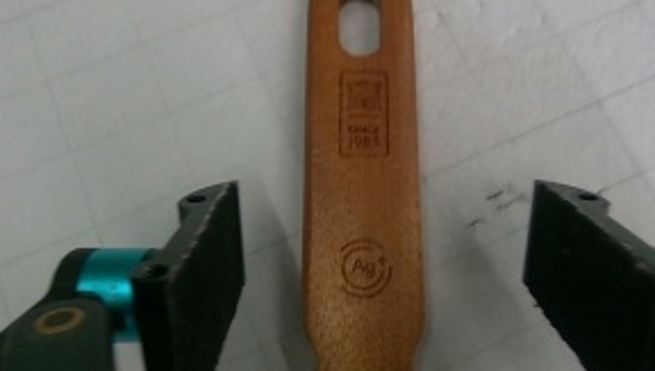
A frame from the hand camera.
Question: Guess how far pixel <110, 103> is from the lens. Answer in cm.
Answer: 11.9 cm

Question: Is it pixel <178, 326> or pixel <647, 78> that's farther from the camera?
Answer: pixel <647, 78>

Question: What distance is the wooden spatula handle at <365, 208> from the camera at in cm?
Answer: 10.3 cm

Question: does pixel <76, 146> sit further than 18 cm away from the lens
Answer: no

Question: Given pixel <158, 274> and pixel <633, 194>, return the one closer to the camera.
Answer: pixel <158, 274>

